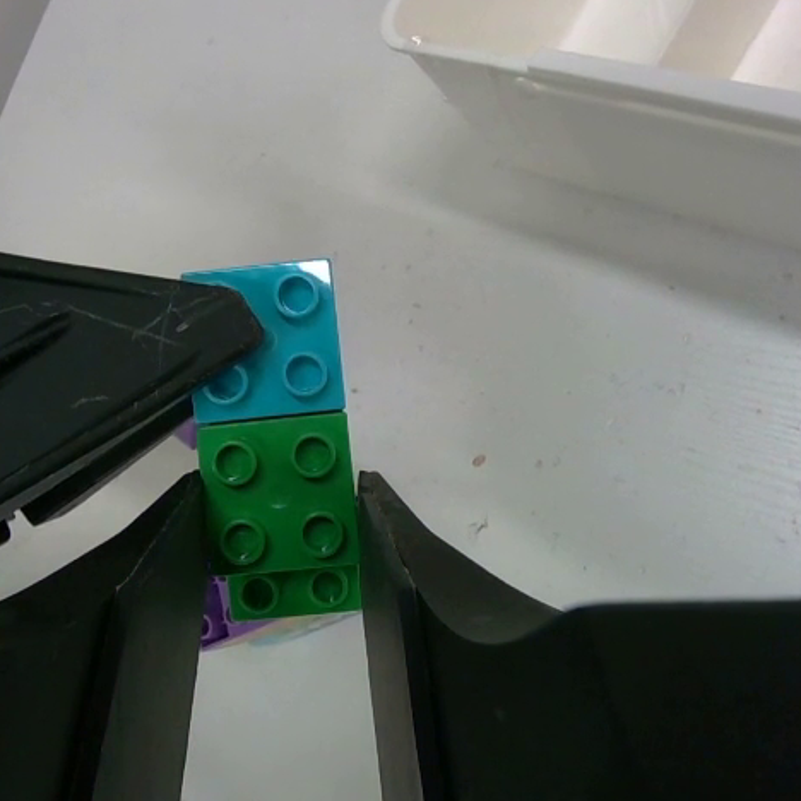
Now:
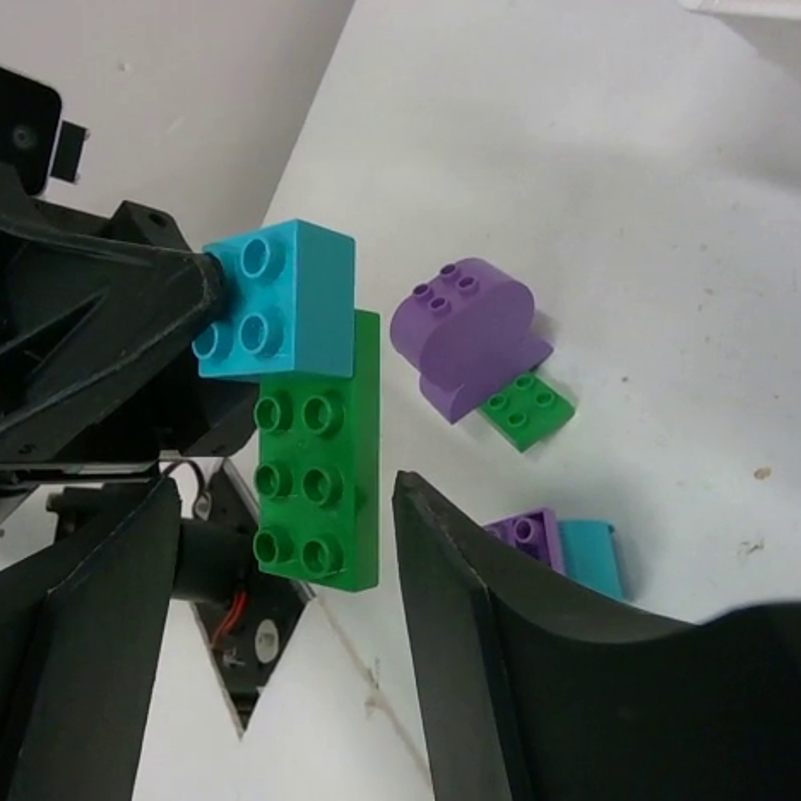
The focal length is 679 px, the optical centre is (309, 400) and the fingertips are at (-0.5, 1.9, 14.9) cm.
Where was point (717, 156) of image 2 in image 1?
[411, 186]
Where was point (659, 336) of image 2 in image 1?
[380, 348]
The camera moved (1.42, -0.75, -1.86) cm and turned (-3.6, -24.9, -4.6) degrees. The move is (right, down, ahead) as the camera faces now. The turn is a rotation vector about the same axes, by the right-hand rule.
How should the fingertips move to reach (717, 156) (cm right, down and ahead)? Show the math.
Same point in image 1: (411, 186)
Lens distortion: too large to triangulate
Depth by eye: about 28.6 cm
Right of the camera: about 17.5 cm
Down from the camera: about -10.4 cm
From the fingertips = (right, down, depth) - fingertips = (17.5, -10.4, 28.6) - (-0.5, 1.9, 14.9) = (18.0, -12.3, 13.7) cm
If I closed now, would that point be between the fingertips? no
